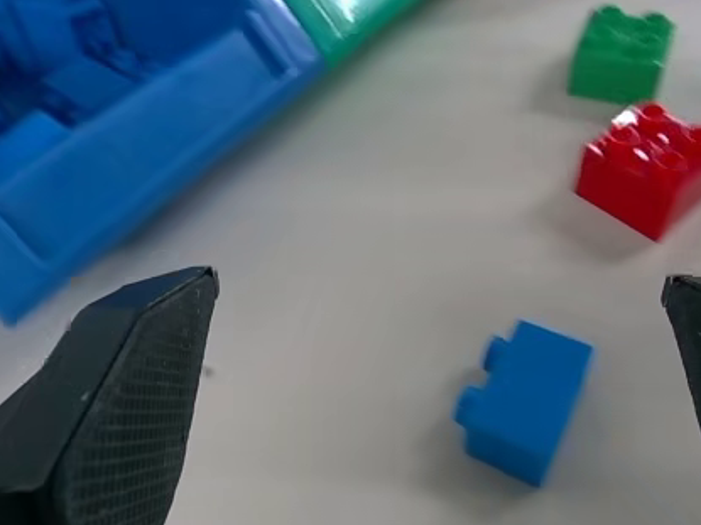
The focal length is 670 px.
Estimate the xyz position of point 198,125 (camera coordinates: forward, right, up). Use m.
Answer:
(0.200, -0.045, 0.041)

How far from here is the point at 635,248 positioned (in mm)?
198

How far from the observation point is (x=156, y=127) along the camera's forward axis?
0.632 ft

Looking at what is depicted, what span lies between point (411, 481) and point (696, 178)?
124 mm

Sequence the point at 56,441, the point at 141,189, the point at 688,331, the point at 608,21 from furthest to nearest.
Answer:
the point at 608,21 > the point at 141,189 > the point at 688,331 > the point at 56,441

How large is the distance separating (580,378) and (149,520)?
0.106 metres

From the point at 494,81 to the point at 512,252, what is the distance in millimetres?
91

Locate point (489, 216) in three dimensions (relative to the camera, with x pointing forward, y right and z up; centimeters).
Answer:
(21.3, 4.5, 1.5)

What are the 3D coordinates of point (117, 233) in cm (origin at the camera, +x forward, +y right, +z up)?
(18.4, -6.3, 0.8)

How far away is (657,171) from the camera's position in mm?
191

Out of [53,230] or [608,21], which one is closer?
[53,230]

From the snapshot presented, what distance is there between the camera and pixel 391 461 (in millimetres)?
160

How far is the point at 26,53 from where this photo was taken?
10.69 inches

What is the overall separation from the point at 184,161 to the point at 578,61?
14.9 cm

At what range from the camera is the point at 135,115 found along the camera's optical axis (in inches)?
7.48

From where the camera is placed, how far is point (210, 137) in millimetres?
202

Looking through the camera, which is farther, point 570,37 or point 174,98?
point 570,37

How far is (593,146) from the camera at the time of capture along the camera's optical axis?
8.08 inches

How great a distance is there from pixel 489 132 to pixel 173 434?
0.609 feet

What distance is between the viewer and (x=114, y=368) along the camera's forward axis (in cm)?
6.9

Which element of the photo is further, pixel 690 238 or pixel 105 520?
pixel 690 238

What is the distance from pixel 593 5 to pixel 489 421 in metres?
0.221

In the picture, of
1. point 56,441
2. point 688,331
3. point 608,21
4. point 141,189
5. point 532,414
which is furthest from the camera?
point 608,21
